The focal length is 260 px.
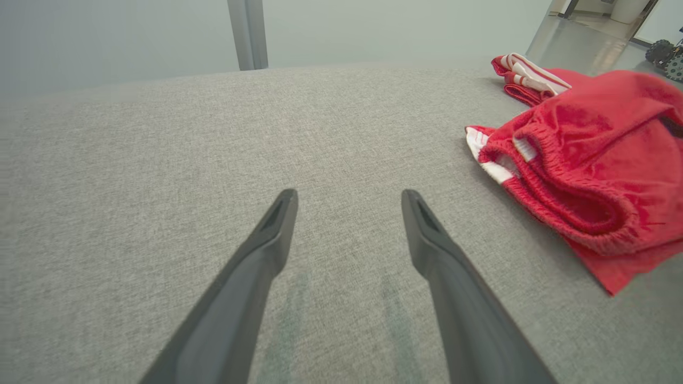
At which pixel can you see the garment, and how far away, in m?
(581,176), 0.163 m

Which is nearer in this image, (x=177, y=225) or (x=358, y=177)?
(x=177, y=225)

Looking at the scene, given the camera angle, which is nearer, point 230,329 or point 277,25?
point 230,329

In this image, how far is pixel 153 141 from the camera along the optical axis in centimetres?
19.1

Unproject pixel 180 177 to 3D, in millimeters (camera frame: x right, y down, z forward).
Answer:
(-105, -5, 168)

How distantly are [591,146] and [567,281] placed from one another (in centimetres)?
8.8

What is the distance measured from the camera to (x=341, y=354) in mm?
113

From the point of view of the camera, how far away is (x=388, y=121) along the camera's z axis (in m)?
0.24

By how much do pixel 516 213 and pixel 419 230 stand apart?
0.13 metres

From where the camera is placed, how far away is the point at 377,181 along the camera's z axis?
18.4 centimetres

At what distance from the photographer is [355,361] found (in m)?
0.11

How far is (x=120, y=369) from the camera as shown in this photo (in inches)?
3.90

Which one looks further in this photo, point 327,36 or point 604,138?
point 327,36

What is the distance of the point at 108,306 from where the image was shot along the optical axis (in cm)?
11.3

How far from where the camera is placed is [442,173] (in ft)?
0.66

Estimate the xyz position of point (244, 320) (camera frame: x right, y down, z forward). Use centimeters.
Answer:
(-2.4, 3.4, 6.5)

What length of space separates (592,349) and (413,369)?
97mm

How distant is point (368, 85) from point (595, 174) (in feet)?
0.69
